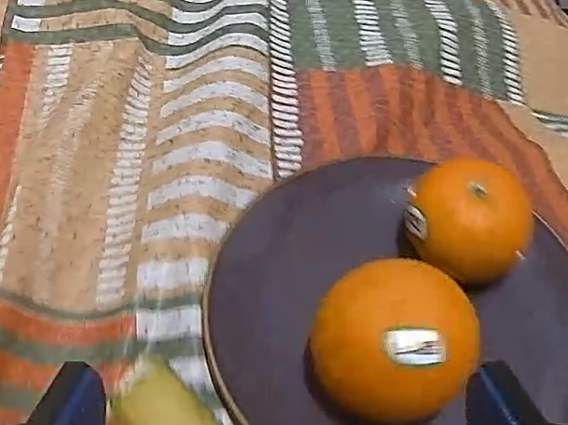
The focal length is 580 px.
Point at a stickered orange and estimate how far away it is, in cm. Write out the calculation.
Location: (394, 342)
Endpoints: (325, 392), (460, 289)
Apparent size = √((460 - 325)² + (392 - 289)²) = 170 px
Real size ≈ 6.7 cm
Depth = focal length · real size / apparent size = 580 · 6.7 / 170 = 22.9 cm
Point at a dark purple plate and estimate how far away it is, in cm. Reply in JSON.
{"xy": [288, 270], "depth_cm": 27.1}
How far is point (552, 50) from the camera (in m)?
0.476
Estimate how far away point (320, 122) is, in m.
0.353
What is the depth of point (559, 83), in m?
0.464
